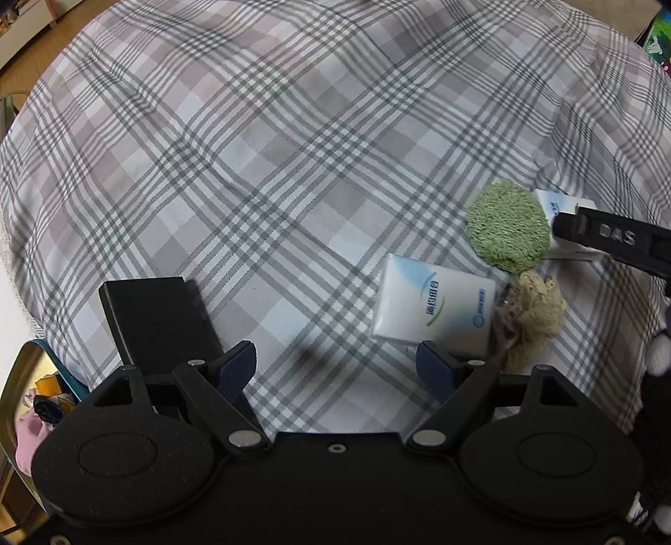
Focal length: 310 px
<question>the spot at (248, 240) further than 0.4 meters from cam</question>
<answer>no</answer>
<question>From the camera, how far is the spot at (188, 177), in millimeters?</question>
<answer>221 millimeters</answer>
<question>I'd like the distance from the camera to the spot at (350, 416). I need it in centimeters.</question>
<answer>18.1 centimeters</answer>
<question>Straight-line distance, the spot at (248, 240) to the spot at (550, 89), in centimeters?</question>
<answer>41.0 centimeters</answer>
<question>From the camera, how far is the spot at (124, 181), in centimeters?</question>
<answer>21.1 centimeters</answer>
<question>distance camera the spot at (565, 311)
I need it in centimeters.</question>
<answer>20.1 centimeters</answer>
